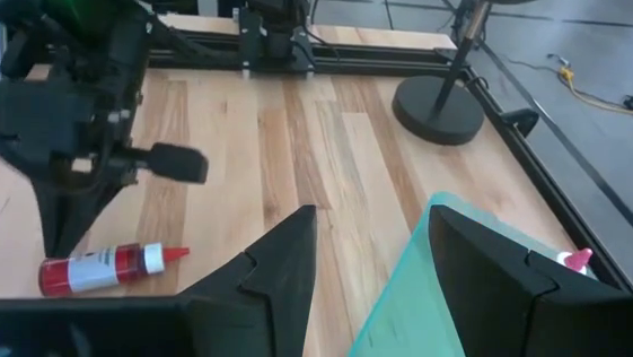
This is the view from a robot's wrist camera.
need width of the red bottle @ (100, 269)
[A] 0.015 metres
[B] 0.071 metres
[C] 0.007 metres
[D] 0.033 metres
D
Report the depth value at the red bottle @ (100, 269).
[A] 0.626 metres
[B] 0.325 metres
B
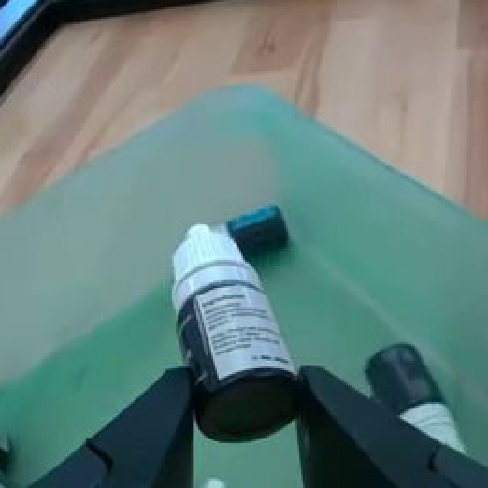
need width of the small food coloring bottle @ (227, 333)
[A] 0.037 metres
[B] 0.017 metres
B
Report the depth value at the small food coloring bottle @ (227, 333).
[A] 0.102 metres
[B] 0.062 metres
A
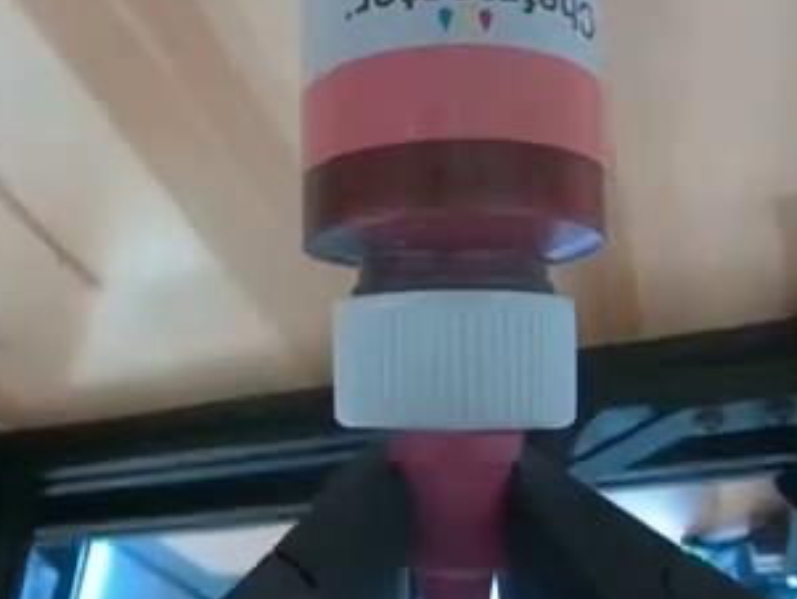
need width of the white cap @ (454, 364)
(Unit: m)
0.015 metres
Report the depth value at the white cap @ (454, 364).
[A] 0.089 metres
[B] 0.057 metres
A
